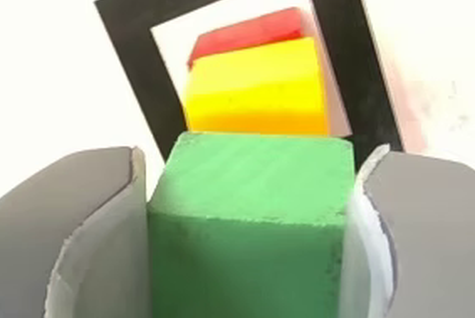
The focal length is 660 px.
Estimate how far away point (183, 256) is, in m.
0.12
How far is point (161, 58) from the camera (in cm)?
26.8
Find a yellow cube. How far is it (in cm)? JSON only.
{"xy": [262, 86], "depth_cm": 18.5}
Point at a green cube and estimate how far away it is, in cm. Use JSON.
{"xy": [250, 258], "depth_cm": 11.5}
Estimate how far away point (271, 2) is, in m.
0.25
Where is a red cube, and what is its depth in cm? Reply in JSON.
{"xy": [250, 31], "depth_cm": 24.9}
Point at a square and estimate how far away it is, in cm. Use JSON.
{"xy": [130, 31], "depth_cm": 26.5}
